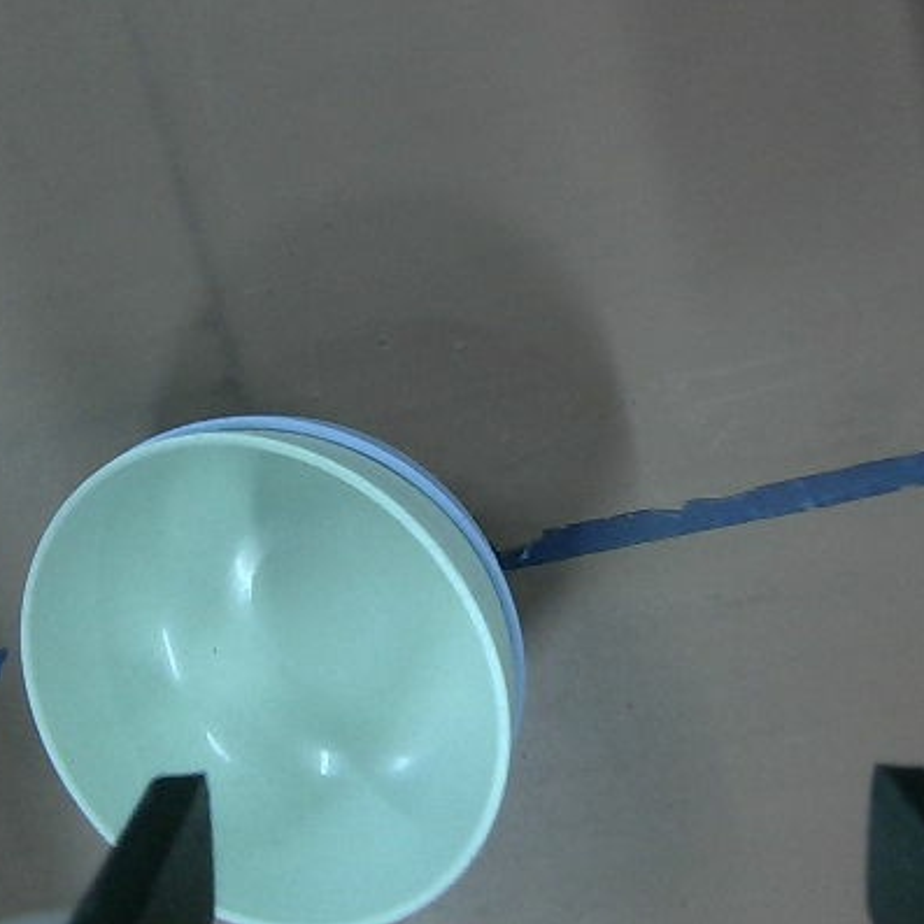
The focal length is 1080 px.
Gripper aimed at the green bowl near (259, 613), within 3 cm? no
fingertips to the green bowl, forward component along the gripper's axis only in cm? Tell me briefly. 17 cm.
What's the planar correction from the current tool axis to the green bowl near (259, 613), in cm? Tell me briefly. You'd move 7 cm left and 3 cm down.
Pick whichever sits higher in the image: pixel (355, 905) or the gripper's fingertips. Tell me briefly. The gripper's fingertips are higher in the image.
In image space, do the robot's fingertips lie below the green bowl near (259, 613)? Yes.
